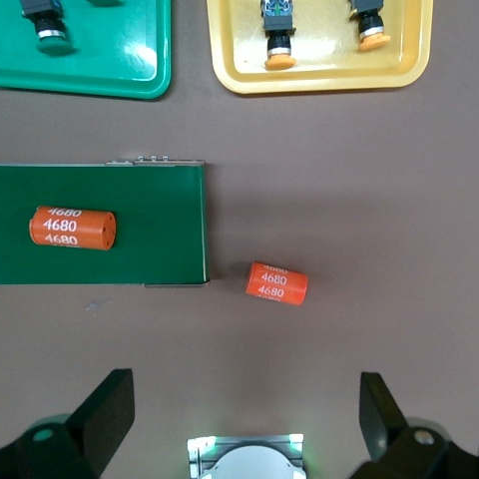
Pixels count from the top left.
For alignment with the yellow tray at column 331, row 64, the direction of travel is right.
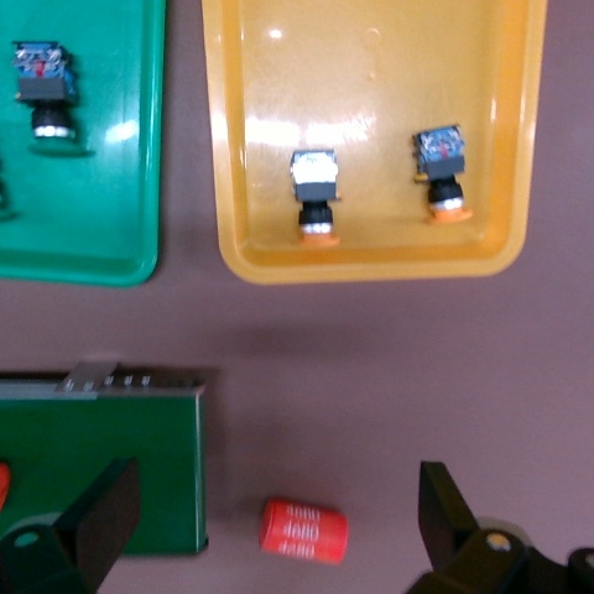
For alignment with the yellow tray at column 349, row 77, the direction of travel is right.
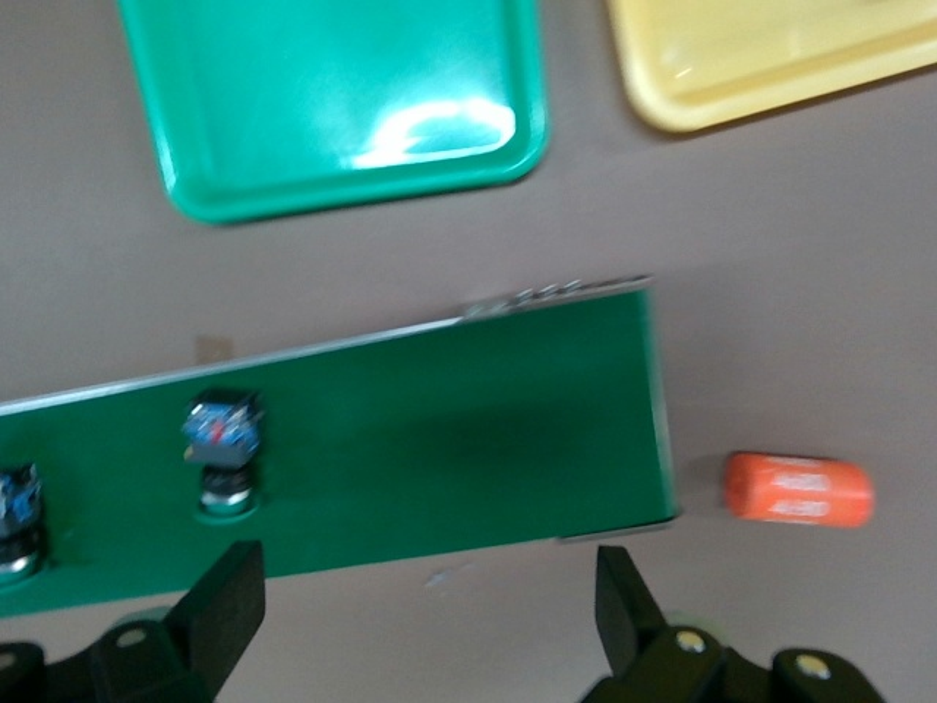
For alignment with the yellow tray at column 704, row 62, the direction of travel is right.
